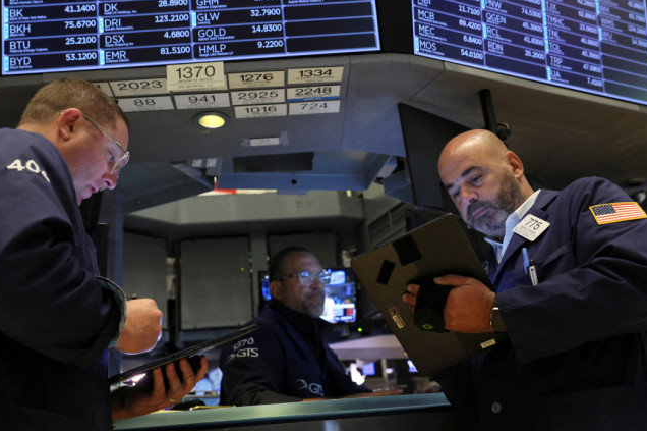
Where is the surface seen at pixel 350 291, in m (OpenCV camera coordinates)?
(0.18, 0.51, 4.00)

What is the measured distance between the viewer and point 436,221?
141 cm

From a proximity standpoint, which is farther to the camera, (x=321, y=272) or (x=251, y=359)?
(x=321, y=272)

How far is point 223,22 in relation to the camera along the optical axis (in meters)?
2.50

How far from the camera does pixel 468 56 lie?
104 inches

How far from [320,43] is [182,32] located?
0.58m

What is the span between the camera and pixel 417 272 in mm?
1519

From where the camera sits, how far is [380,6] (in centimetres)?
255

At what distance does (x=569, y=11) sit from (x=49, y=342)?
2.87 metres

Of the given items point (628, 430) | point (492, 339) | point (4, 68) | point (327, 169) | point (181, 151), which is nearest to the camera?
point (628, 430)

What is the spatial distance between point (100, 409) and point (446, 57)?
1.98 meters

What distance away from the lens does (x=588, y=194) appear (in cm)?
163

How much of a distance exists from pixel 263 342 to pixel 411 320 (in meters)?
1.19

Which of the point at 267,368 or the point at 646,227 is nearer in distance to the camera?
the point at 646,227

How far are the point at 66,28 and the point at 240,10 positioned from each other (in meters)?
0.73

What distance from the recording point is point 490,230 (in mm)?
2149

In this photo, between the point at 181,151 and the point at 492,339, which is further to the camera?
the point at 181,151

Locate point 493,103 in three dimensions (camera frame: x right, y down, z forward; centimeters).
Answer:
(80, -53, 283)

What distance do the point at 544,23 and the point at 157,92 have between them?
6.11 ft

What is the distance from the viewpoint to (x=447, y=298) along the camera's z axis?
1439 millimetres

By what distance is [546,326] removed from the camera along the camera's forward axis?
54.5 inches

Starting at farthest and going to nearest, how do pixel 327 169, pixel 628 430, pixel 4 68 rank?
pixel 327 169, pixel 4 68, pixel 628 430

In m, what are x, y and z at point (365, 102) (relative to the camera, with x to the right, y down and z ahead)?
(0.20, -0.53, 2.78)
